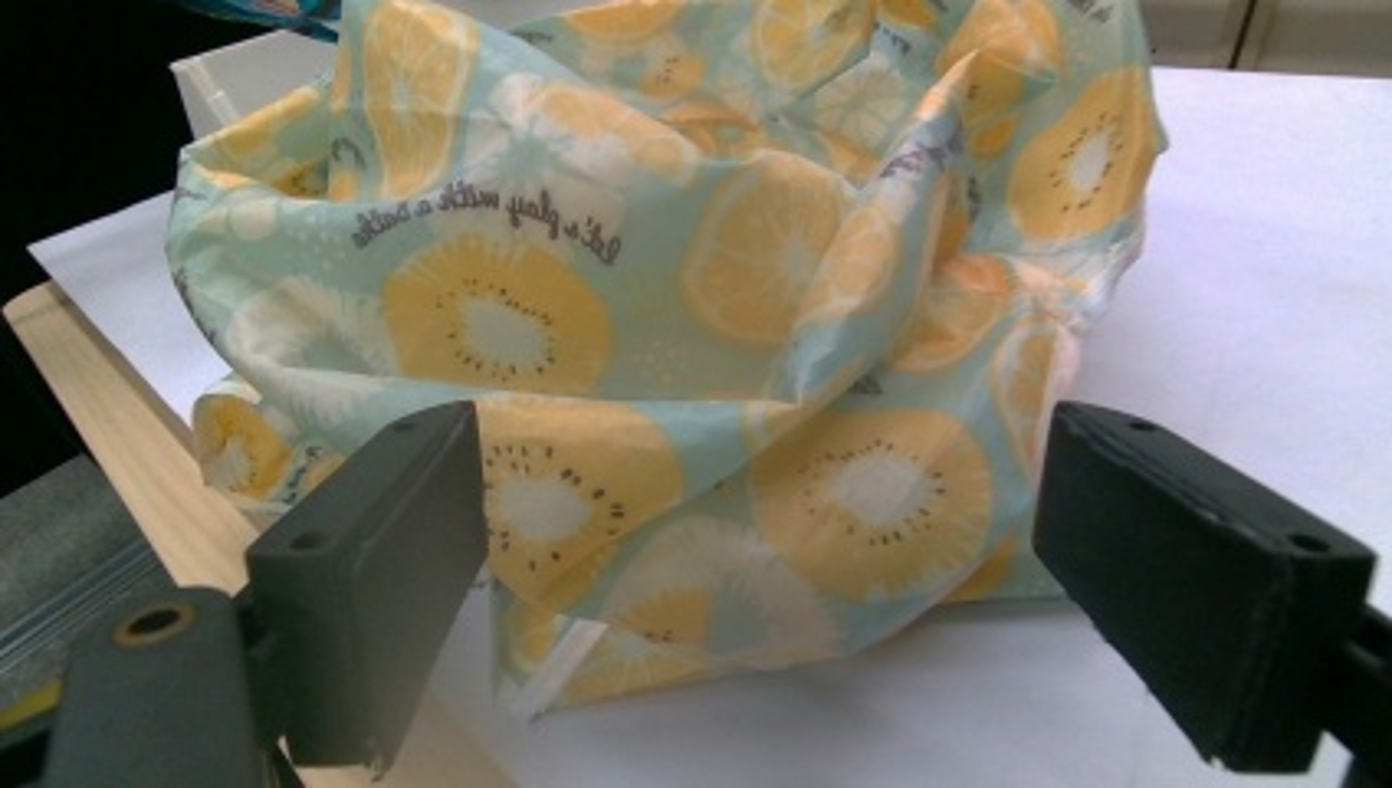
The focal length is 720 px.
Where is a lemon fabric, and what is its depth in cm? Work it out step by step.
Position in the image: (733, 234)
Endpoints: (224, 354), (1075, 354)
Size in the image = 1075 - 224 = 851 px
Actual size ≈ 17.6 cm
Distance from the camera = focal length × actual size / size in the image = 720 × 17.6 / 851 = 14.9 cm
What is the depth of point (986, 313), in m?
0.17
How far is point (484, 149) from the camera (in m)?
0.13
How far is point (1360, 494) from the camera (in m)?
0.19
